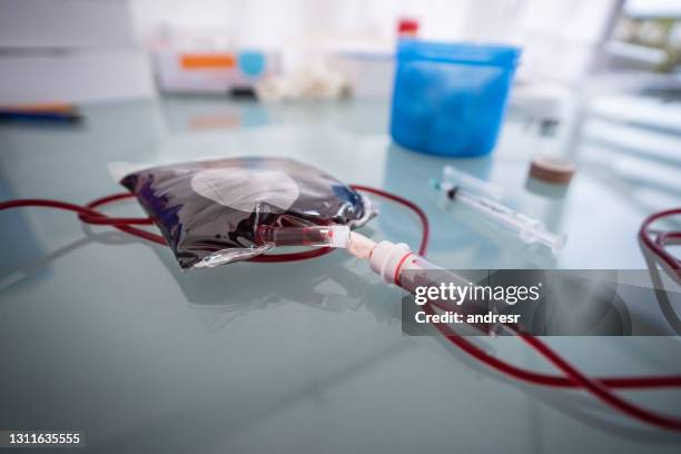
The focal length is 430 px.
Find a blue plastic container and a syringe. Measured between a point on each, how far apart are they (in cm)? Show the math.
Blue plastic container: at (451, 96), depth ≈ 43.6 cm
Syringe: at (504, 216), depth ≈ 33.2 cm
Difference in the image plane ≈ 12.5 cm
Depth difference = 43.6 - 33.2 = 10.4 cm
Straight-line distance = √(difference in the image plane² + depth difference²) = √(12.5² + 10.4²) = 16.3 cm
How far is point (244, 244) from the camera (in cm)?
24.8
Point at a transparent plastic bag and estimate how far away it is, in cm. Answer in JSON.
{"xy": [238, 204], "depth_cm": 25.7}
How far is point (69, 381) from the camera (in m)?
0.196
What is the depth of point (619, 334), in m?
0.232
